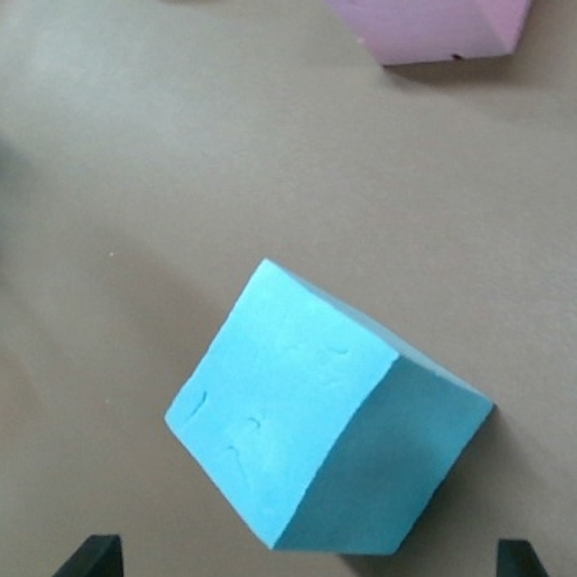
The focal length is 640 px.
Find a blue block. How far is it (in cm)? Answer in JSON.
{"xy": [326, 426], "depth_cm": 16.4}
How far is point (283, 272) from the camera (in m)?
0.191
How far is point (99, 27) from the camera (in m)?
0.478
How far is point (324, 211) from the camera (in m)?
0.278
